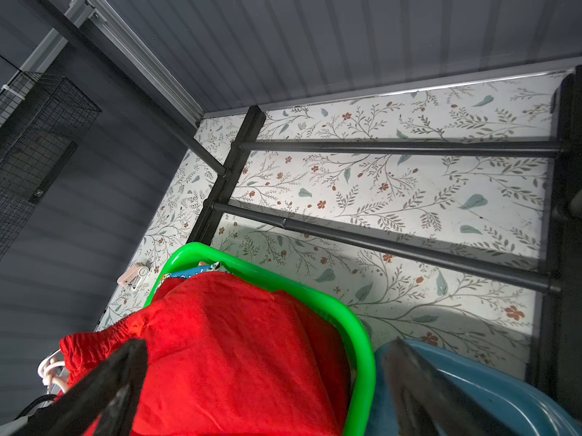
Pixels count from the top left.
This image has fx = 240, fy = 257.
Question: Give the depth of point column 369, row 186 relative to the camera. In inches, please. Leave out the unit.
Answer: 17.1

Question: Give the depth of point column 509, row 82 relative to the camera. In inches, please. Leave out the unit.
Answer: 15.8

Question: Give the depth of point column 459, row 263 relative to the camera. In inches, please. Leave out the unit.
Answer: 12.1

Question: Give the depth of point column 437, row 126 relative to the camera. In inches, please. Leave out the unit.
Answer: 16.6

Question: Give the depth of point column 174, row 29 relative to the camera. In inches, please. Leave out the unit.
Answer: 22.3

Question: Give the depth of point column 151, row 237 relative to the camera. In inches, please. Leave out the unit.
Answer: 25.5

